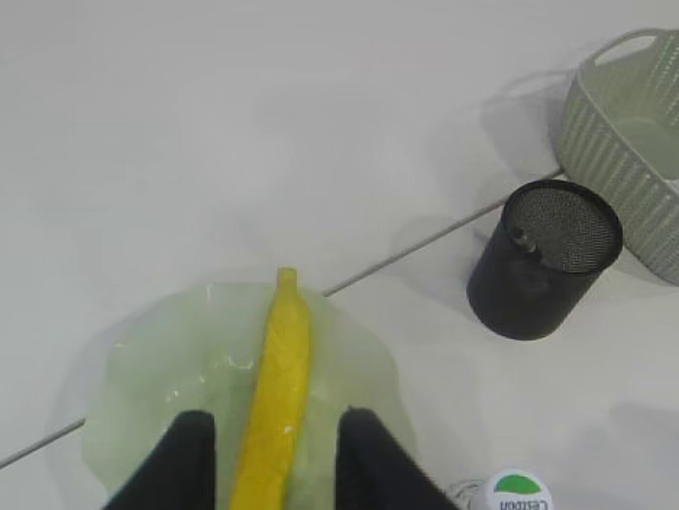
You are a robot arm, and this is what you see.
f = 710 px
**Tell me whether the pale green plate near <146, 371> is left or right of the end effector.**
Left.

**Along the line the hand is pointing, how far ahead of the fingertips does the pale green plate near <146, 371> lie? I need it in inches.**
14.0 in.

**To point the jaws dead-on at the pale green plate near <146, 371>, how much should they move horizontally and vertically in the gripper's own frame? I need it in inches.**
3.5 in to the left, 7.0 in down.

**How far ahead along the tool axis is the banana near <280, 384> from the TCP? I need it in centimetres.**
34.1 cm.

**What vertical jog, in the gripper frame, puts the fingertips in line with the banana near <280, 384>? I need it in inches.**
7.1 in down.

